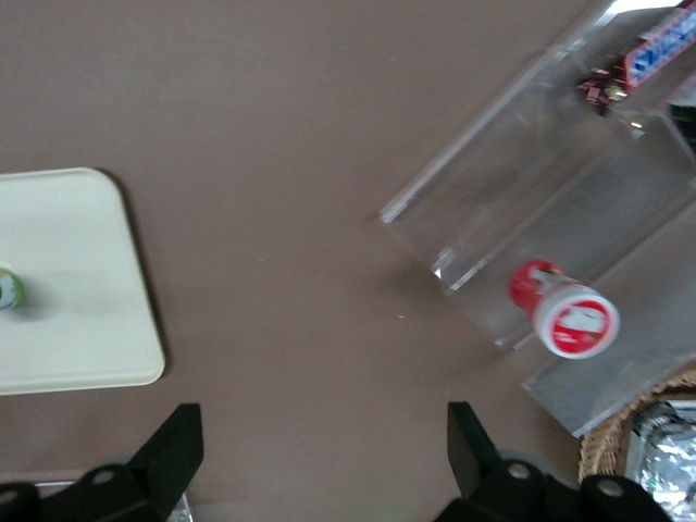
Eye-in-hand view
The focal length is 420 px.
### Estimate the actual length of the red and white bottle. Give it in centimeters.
9.2cm.

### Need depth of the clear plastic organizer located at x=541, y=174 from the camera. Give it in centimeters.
43.7cm.

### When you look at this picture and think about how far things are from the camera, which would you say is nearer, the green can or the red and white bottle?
The red and white bottle.

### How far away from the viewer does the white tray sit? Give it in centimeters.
49.7cm.

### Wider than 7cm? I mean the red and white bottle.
No.

